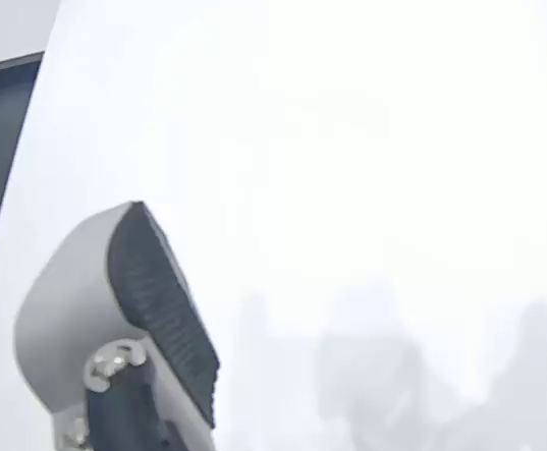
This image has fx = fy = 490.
Input: What distance separates the point at (80, 70) from the camera (mm)? Answer in JSON.
Output: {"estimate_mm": 335}
Input: Tell me the distance from the viewpoint to the point at (546, 436). (Unit: mm) Answer in JSON.
Output: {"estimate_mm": 160}
Input: More than 400 mm between the camera and the point at (536, 423)? Answer in JSON.
Output: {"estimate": false}
Input: Along the viewing direction, how far away is the point at (289, 445) (mm)? Answer in JSON.
Output: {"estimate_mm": 196}
Input: Which has more distance from the camera: the point at (10, 1) or the point at (475, 219)? Answer in JSON.
Output: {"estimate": "point at (10, 1)"}
Input: From where this photo was taken, how far away is the point at (369, 157) (mm)? Answer in JSON.
Output: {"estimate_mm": 235}
